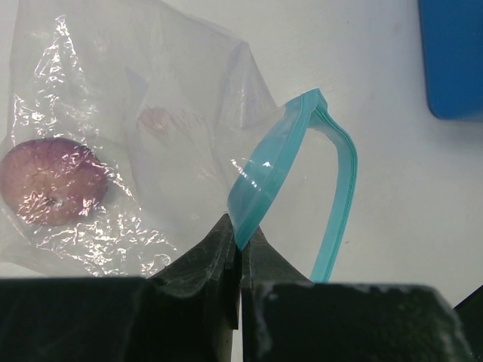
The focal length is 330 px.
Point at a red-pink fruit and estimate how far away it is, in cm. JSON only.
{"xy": [51, 185], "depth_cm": 28.2}
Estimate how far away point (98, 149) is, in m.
0.30
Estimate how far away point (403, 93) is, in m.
0.41
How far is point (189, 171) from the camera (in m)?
0.32
